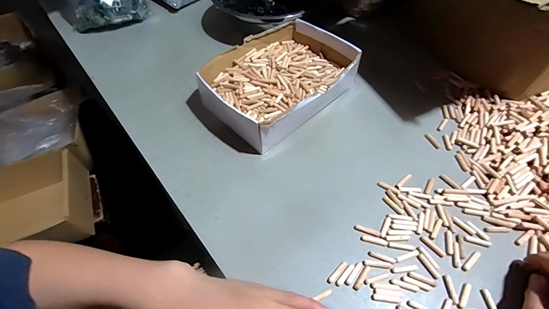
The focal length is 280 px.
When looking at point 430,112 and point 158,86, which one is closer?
point 430,112

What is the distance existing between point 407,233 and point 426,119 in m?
0.209

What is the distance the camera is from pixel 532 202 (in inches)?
13.84

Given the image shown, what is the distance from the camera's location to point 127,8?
62.4cm

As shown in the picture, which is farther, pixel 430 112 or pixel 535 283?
pixel 430 112

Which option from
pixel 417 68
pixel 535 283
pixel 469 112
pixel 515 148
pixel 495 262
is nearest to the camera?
pixel 535 283

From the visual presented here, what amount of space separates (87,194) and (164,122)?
1.113 ft

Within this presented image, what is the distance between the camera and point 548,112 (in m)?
0.405

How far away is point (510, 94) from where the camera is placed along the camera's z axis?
44.8cm

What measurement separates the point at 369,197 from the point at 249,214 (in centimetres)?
16.0

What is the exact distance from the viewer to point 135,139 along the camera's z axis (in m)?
0.471

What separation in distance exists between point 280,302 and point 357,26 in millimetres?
611

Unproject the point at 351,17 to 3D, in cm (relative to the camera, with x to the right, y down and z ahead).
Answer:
(17.8, -31.6, 65.3)

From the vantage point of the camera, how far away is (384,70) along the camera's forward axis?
66.5cm

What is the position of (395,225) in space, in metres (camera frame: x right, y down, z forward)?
(0.150, 0.088, 0.351)

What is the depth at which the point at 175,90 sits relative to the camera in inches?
20.16

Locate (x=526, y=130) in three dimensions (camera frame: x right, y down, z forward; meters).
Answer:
(0.357, -0.034, 0.401)

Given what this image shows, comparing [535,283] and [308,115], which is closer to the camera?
[535,283]

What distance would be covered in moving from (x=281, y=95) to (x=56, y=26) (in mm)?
604

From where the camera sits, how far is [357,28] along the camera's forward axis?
660 mm

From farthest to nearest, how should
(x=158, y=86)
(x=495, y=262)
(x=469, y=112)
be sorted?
(x=158, y=86), (x=469, y=112), (x=495, y=262)

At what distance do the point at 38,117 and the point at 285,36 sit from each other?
29.69 inches

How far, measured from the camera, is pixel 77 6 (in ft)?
2.076
